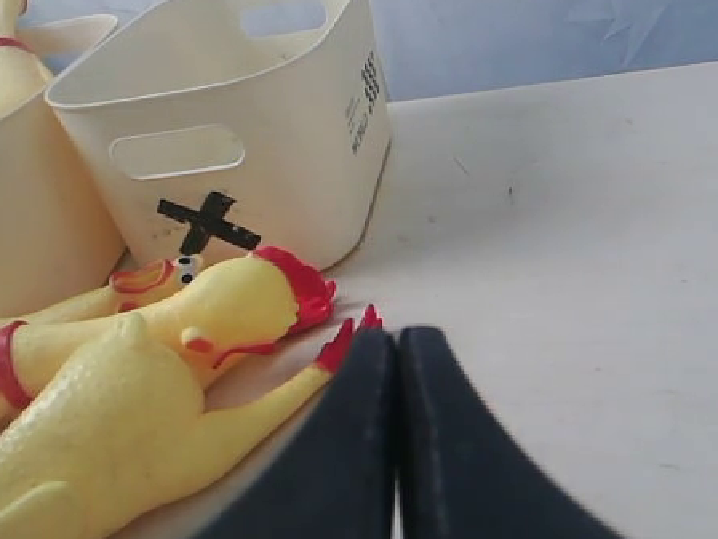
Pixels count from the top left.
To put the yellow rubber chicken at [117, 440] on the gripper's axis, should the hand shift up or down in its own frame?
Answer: down
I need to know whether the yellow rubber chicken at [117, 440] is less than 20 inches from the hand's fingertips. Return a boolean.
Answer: true
